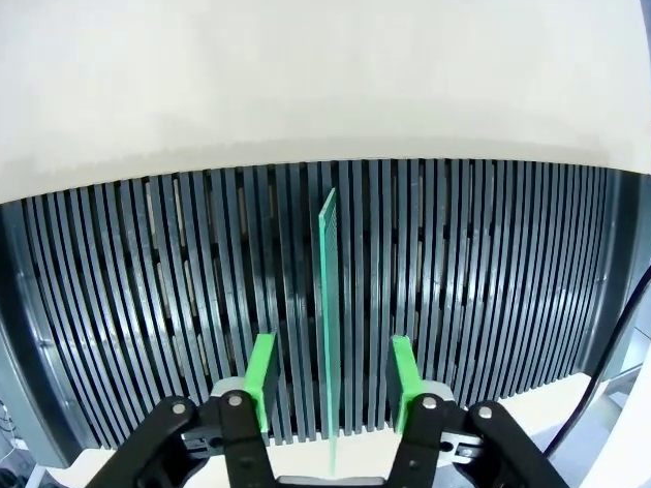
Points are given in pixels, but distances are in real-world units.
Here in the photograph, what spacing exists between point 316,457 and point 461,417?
0.193m

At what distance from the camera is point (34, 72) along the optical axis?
156mm

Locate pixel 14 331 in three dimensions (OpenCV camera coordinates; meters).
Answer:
(-0.182, 0.049, 0.156)

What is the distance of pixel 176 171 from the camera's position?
7.47 inches

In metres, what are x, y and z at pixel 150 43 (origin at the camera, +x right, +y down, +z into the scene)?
(-0.097, -0.112, 0.168)

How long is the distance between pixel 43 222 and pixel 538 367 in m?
0.352

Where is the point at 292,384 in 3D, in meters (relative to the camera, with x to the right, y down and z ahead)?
(-0.020, 0.085, 0.212)

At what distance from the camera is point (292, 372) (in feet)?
0.688

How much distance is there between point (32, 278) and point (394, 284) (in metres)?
0.214

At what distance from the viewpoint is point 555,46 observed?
207 millimetres

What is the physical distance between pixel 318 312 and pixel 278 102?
118 mm

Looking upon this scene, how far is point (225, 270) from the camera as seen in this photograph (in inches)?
7.37

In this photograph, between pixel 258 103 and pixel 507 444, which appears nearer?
pixel 507 444

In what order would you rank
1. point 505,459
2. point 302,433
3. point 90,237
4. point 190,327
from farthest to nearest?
1. point 302,433
2. point 190,327
3. point 90,237
4. point 505,459

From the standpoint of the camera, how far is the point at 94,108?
17.1 centimetres

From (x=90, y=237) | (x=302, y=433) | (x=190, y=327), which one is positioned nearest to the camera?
(x=90, y=237)

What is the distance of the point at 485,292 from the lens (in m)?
0.220

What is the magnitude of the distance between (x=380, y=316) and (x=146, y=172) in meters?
0.158

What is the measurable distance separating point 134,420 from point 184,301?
97 mm

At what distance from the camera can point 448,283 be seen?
211mm

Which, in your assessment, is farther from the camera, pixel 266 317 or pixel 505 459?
pixel 266 317

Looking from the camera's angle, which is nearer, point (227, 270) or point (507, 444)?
point (507, 444)

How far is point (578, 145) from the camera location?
23.0 cm
